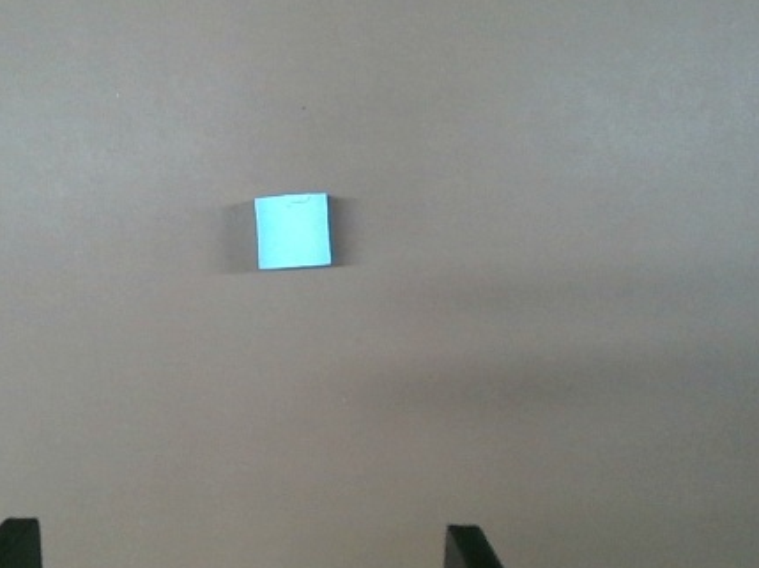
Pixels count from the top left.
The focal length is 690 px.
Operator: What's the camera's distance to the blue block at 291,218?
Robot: Roughly 0.579 metres.
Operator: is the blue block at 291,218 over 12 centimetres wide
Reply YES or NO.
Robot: NO
